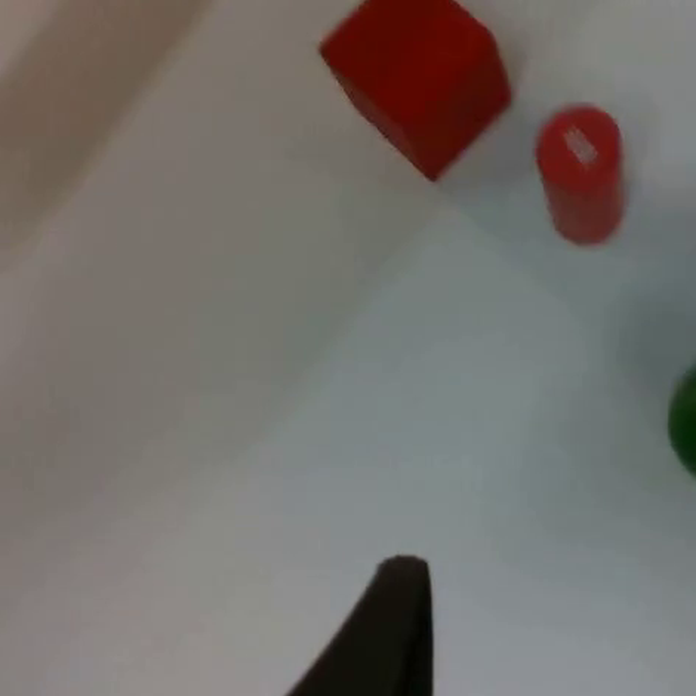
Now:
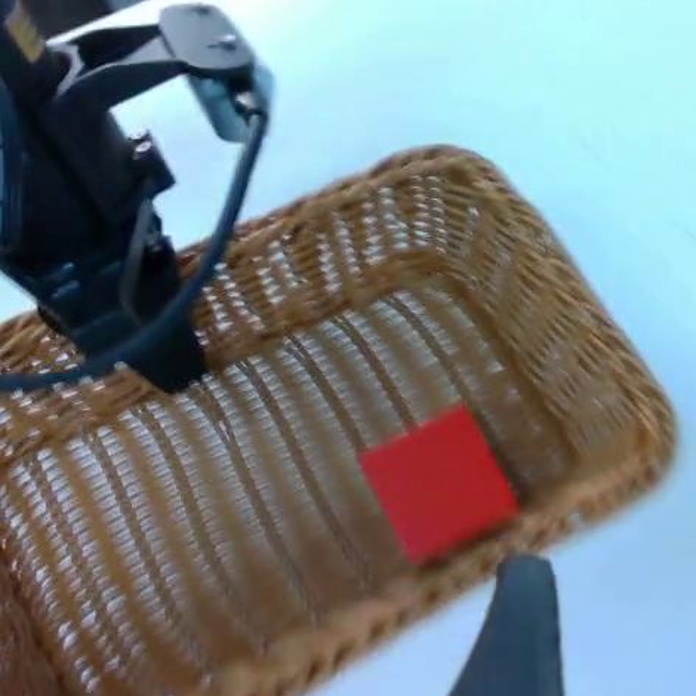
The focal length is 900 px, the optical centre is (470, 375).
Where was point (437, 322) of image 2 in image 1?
out of view
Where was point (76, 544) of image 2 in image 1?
out of view
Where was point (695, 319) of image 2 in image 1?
out of view
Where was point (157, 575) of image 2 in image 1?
out of view
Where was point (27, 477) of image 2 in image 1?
out of view
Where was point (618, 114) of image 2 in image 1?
out of view
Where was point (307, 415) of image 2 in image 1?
out of view
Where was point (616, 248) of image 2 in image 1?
out of view
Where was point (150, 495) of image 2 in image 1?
out of view
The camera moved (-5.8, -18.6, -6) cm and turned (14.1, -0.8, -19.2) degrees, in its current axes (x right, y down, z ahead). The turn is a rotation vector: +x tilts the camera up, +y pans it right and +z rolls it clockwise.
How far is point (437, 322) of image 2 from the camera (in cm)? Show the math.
Same point in image 1: out of view, so can't triangulate
Depth ≈ 55.5 cm
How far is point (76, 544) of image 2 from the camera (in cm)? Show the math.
Same point in image 1: out of view, so can't triangulate
Depth ≈ 50.4 cm
